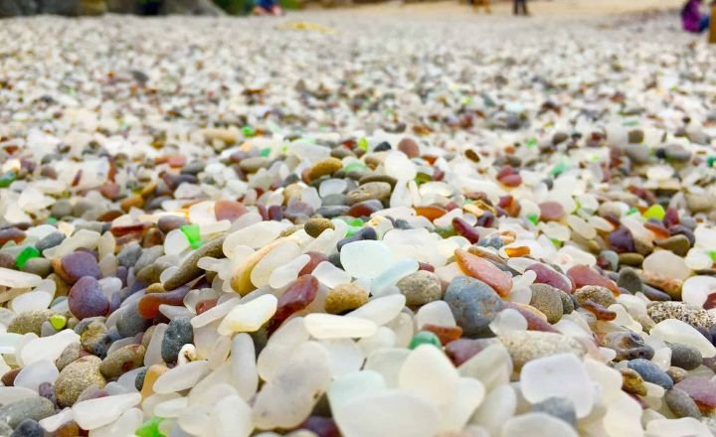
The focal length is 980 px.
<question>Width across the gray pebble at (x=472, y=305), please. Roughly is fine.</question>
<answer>about 16 millimeters</answer>
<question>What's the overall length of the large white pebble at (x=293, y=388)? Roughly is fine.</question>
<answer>about 23 millimeters</answer>
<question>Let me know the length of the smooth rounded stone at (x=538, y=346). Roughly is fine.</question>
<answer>about 20 millimeters</answer>
